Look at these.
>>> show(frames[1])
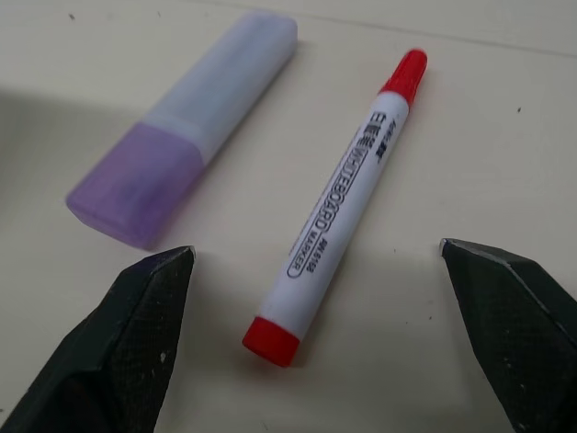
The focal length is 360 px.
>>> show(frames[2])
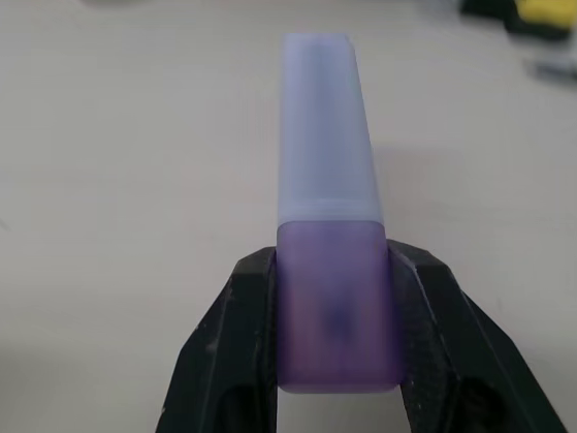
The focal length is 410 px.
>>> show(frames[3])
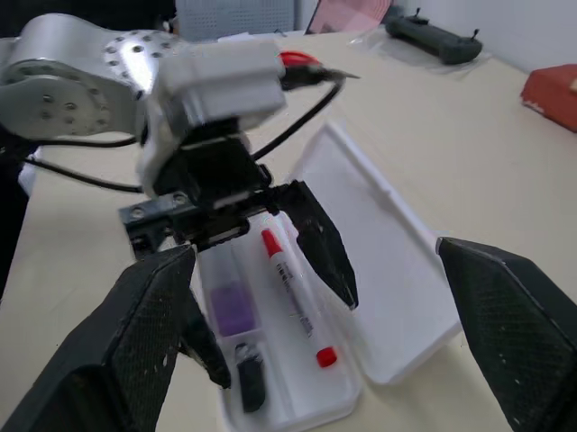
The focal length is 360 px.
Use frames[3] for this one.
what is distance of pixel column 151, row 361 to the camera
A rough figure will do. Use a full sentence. The camera is separated from pixel column 151, row 361 by 70 millimeters.
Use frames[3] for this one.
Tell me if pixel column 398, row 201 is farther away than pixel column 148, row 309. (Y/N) Y
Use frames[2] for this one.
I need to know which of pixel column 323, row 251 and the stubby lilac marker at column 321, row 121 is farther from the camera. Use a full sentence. Of pixel column 323, row 251 and the stubby lilac marker at column 321, row 121, the one sitting further away is the stubby lilac marker at column 321, row 121.
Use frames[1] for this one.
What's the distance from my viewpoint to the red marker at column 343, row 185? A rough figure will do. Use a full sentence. Along the camera's viewing axis, the red marker at column 343, row 185 is 113 millimeters out.
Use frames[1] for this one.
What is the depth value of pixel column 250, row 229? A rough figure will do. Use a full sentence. Pixel column 250, row 229 lies at roughly 117 millimeters from the camera.
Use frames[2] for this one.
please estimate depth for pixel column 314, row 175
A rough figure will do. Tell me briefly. The scene depth at pixel column 314, row 175 is 98 millimeters.
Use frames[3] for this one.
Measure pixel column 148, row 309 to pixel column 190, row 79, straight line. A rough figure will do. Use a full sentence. The real-world distance between pixel column 148, row 309 and pixel column 190, row 79 is approximately 82 millimeters.
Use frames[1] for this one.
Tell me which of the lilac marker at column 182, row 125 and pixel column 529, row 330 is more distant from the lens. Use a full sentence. Of the lilac marker at column 182, row 125 and pixel column 529, row 330, the one with the larger depth is the lilac marker at column 182, row 125.
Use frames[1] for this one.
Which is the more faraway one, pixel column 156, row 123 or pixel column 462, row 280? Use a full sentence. Between pixel column 156, row 123 and pixel column 462, row 280, the more distant from the lens is pixel column 156, row 123.
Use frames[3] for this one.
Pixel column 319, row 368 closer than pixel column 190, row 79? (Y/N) N
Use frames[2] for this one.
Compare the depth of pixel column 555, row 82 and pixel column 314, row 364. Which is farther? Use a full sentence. Of pixel column 555, row 82 and pixel column 314, row 364, the camera is farther from pixel column 555, row 82.
